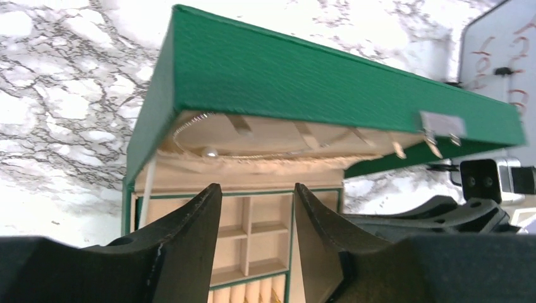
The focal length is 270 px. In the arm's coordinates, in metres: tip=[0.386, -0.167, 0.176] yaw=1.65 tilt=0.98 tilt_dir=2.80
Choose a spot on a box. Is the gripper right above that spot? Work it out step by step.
Box: at (272, 113)
Where the gripper would land: (203, 176)
Offset right in the image ≈ -0.032 m (measured in the arm's xy plane; from this camera angle, the point appears right of the landing spot)
Offset up in the image ≈ 0.032 m
Image right, in the arm's axes = (cos(yaw), sin(yaw)) = (cos(1.65), sin(1.65)) = (-0.079, 0.997)
Image up, in the arm's axes = (-sin(yaw), cos(yaw)) = (-0.997, -0.079)
Move = offset right × image right + offset up × image up = -0.032 × (-0.079, 0.997) + 0.032 × (-0.997, -0.079) = (-0.029, -0.034) m
Goal = tip + move = (0.386, -0.167) + (-0.029, -0.034) = (0.357, -0.201) m
Length of the move = √((-0.029)² + (-0.034)²) = 0.045 m
Lined up (within 0.02 m)? 0.045 ≥ 0.02, so no
